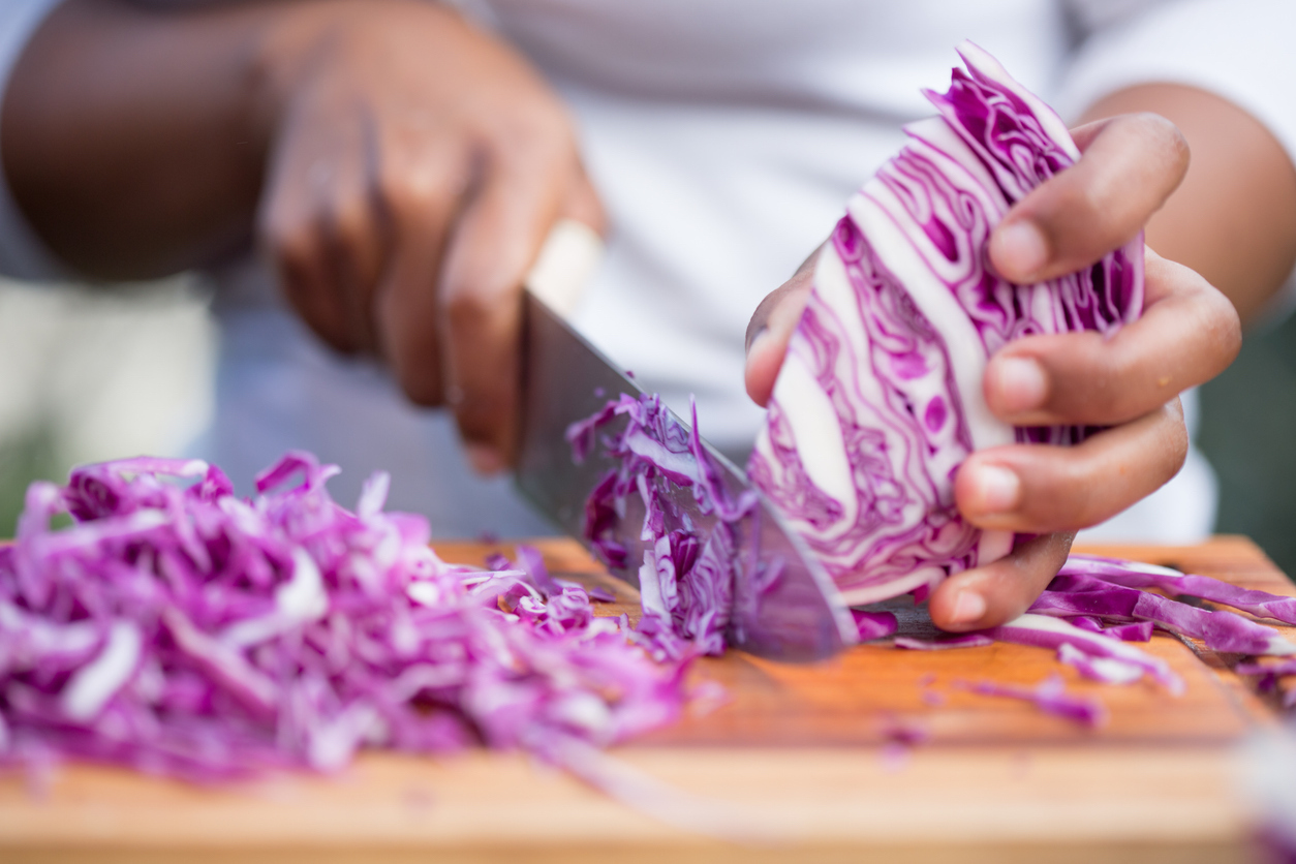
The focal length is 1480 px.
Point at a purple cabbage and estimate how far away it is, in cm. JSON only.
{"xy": [923, 342], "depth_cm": 32.8}
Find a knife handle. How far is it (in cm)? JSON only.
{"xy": [565, 265], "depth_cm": 49.2}
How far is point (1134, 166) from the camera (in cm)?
32.0
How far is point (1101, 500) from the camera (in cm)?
33.4
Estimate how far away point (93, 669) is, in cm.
29.2
